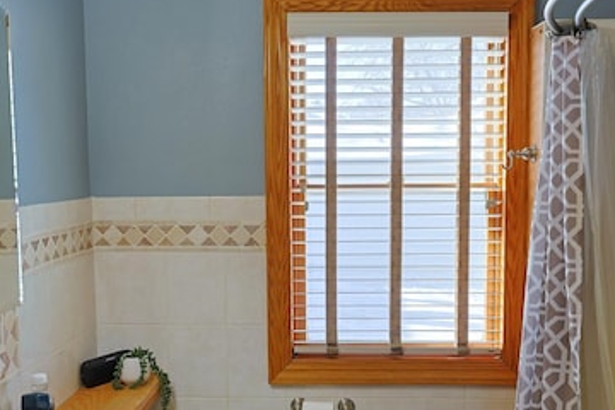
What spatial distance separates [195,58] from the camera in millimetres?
2191

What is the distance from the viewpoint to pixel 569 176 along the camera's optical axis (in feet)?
5.65

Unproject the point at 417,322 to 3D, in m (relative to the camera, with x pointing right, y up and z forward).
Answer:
(0.38, -0.41, 2.22)

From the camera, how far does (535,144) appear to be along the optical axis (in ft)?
6.66

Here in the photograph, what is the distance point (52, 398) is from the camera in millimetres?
1718

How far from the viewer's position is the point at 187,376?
7.37ft

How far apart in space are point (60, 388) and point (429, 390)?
119 centimetres

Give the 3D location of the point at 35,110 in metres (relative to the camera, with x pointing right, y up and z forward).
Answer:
(-0.76, 0.26, 1.83)

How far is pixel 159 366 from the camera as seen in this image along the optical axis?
88.5 inches

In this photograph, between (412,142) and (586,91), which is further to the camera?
(412,142)

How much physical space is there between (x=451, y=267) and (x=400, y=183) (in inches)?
13.3

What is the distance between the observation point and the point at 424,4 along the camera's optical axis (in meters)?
2.10

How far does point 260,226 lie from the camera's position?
2.21 metres

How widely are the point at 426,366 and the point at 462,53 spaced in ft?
3.46

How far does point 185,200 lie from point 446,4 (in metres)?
1.08

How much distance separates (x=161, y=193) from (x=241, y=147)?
1.05 feet

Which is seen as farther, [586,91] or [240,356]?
[240,356]

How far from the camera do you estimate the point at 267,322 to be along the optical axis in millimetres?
2214

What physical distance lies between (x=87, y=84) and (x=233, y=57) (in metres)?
0.50

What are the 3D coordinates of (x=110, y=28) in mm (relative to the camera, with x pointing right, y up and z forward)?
(-657, 588, 2200)
